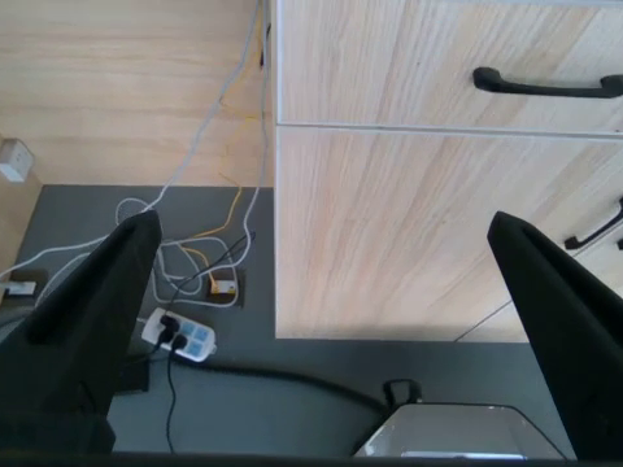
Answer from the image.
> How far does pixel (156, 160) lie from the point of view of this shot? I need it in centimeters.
109.6 cm.
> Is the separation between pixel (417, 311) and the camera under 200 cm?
Yes.
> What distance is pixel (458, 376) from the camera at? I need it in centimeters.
103.6 cm.
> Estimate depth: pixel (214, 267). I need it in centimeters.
108.0 cm.
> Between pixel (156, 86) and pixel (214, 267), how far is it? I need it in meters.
0.445 m.
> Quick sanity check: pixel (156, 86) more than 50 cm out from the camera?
Yes.
